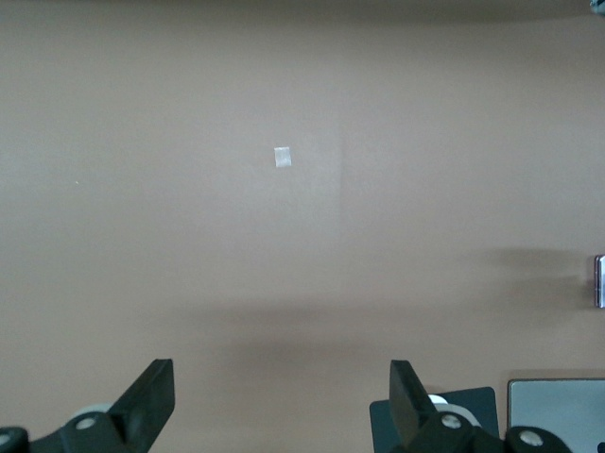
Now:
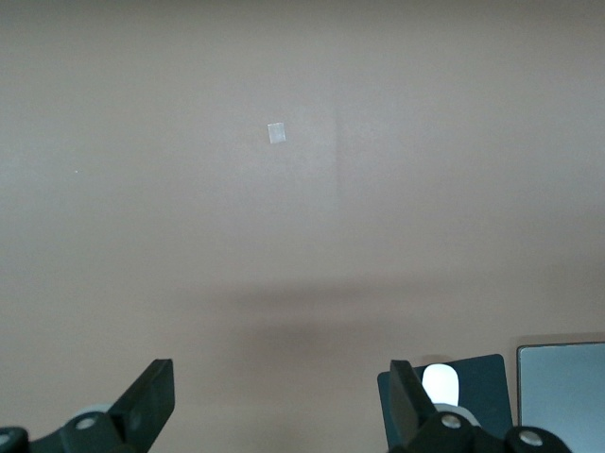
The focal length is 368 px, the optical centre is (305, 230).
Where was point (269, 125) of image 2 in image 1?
[276, 149]
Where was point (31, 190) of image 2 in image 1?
[29, 198]
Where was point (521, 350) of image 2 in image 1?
[512, 384]
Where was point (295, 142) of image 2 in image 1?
[300, 168]
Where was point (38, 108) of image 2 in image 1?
[43, 117]
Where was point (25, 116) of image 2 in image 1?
[29, 124]
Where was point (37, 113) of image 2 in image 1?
[42, 122]
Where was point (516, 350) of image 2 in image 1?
[507, 384]
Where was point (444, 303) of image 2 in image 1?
[439, 333]
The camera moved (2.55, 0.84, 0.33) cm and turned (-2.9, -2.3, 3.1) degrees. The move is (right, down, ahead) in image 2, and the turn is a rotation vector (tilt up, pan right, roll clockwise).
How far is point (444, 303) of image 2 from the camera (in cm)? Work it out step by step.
Match in image 1: (439, 333)
Lens distortion: small
With the camera's turn undone = (439, 333) rotated by (2.9, 2.3, -3.1) degrees = (459, 307)
Parallax in x = 459 - 444 = 15 px
Pixels from centre = 459 - 305 = 154 px
Depth = (focal length * move right - pixels from centre * move ahead) / parallax = (368 * 2.55 - 154 * 0.33) / 15 = (938.4 - 50.82) / 15 = 887.58 / 15 = 59.2 cm
